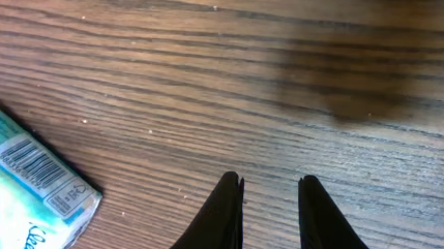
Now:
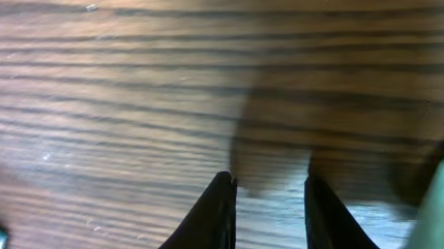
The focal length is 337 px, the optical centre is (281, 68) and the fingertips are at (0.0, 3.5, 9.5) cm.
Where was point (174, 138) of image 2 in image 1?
[272, 126]
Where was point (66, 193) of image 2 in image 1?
[163, 164]
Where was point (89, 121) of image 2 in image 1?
[196, 104]
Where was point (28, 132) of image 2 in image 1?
[137, 109]
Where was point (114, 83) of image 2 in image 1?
[226, 74]
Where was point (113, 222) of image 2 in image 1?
[201, 192]
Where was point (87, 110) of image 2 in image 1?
[196, 95]
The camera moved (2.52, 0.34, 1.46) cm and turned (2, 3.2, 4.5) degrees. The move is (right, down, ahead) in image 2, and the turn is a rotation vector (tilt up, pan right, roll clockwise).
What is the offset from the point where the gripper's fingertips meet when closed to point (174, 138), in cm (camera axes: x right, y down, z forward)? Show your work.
Same point in image 1: (272, 126)
Lens distortion: small
With the camera's turn undone = (272, 126) rotated by (-2, -3.2, -4.5) degrees = (258, 140)
Parallax in x = 258 - 174 = 84 px
Pixels from centre = 258 - 281 = -23 px
Depth = (focal length · move right - pixels from centre · move ahead) / parallax = (337 · 2.52 - (-23) · 1.46) / 84 = (849.24 - (-33.58)) / 84 = 882.82 / 84 = 10.5 cm
Right of the camera = (x - centre x) · depth / focal length = (174 - 281) · 10.5 / 337 = -3.3 cm
Down from the camera = (y - centre y) · depth / focal length = (138 - 68) · 10.5 / 337 = 2.2 cm
Offset = (right, down, depth) - fingertips = (-3.3, 2.2, 10.5) - (0.0, 3.5, 9.5) = (-3.3, -1.3, 1.0) cm
Between the fingers? maybe
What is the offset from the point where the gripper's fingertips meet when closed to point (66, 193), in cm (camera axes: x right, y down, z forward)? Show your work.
Same point in image 1: (163, 164)
Lens distortion: small
With the camera's turn undone = (163, 164) rotated by (-2, -3.2, -4.5) degrees = (149, 189)
Parallax in x = 149 - 66 = 83 px
Pixels from centre = 149 - 281 = -132 px
Depth = (focal length · move right - pixels from centre · move ahead) / parallax = (337 · 2.52 - (-132) · 1.46) / 83 = (849.24 - (-192.72)) / 83 = 1041.96 / 83 = 12.6 cm
Right of the camera = (x - centre x) · depth / focal length = (66 - 281) · 12.6 / 337 = -8.0 cm
Down from the camera = (y - centre y) · depth / focal length = (193 - 68) · 12.6 / 337 = 4.7 cm
Offset = (right, down, depth) - fingertips = (-8.0, 4.7, 12.6) - (0.0, 3.5, 9.5) = (-8.0, 1.2, 3.1) cm
Between the fingers? no
